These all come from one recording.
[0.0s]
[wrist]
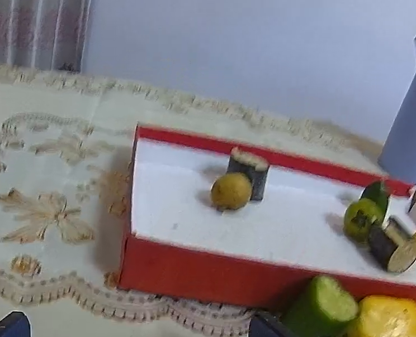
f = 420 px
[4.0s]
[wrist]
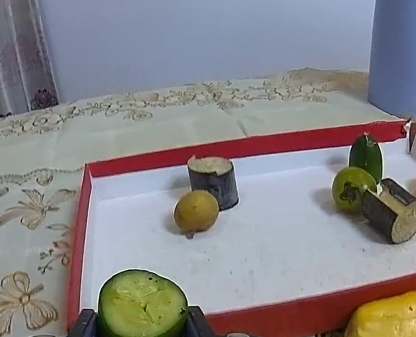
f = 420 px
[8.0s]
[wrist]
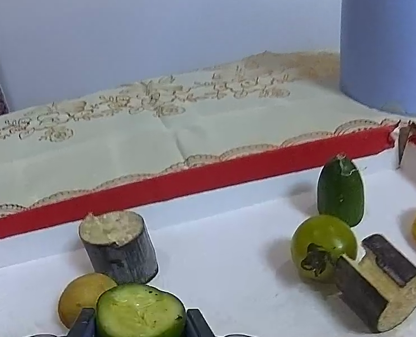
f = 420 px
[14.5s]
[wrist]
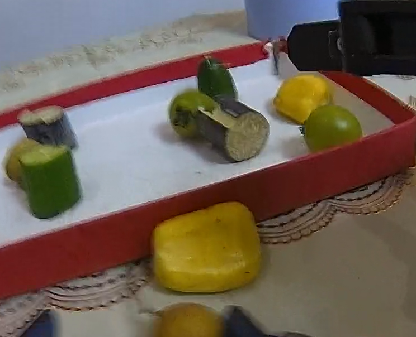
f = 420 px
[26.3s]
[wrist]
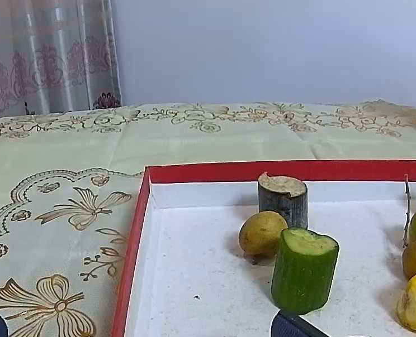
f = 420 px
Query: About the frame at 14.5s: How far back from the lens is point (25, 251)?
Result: It's roughly 17.0 centimeters from the lens.
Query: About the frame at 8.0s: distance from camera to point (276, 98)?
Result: Around 44.5 centimeters.
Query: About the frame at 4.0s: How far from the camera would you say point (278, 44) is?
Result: It's 117.7 centimeters away.
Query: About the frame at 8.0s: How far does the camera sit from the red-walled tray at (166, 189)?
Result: Close to 25.7 centimeters.
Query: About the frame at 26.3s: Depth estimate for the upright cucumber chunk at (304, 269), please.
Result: 20.6 centimeters.
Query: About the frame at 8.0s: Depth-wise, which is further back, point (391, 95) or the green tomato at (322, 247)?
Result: Point (391, 95), it's more distant.
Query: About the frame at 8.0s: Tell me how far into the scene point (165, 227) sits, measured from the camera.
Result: Roughly 25.8 centimeters from the viewpoint.
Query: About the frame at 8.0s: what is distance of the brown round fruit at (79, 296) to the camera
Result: I'd say 17.6 centimeters.
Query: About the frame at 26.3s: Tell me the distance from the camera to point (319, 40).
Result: That's 111.4 centimeters.
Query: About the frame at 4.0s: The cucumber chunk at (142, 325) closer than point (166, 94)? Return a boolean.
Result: True
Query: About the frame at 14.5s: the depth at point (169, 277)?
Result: 17.7 centimeters.
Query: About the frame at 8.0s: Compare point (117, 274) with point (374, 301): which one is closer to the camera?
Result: Point (374, 301) is nearer.
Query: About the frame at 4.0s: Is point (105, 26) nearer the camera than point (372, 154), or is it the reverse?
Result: Going with point (372, 154).
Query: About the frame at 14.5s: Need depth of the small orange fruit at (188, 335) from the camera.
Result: The small orange fruit at (188, 335) sits about 13.9 centimeters away.
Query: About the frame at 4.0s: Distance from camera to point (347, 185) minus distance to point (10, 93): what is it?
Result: Estimated -87.4 centimeters.
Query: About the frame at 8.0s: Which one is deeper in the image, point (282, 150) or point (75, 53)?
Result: Point (75, 53) is further.
